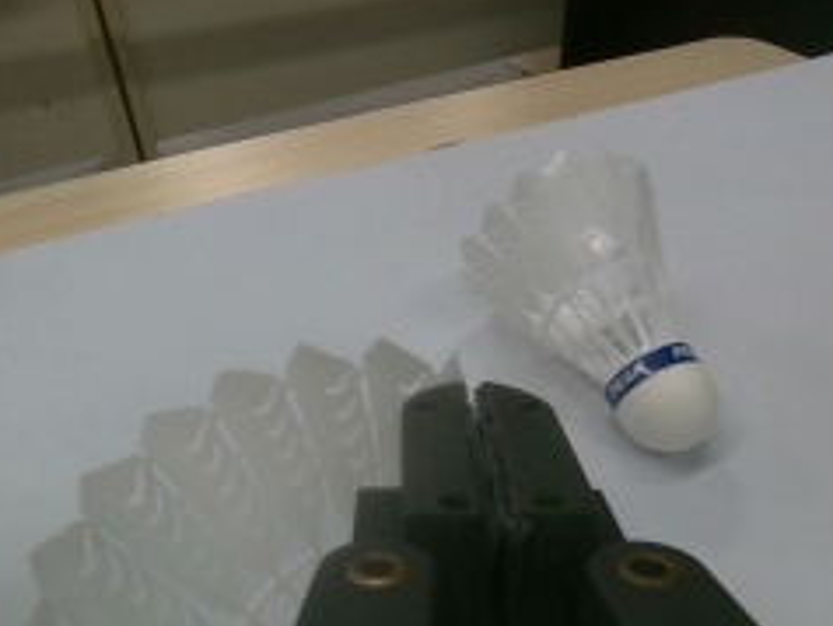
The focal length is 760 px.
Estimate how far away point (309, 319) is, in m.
0.256
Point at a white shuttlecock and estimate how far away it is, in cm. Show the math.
Pixel: (561, 253)
Endpoints: (540, 171), (623, 427)
Span in pixels = sqrt((623 - 540)**2 + (427 - 171)**2) = 269 px
True span ~ 7.2 cm
Depth = focal length * true span / span in pixels = 760 * 7.2 / 269 = 20.3 cm
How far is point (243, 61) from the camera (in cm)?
129.8
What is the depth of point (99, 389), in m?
0.235
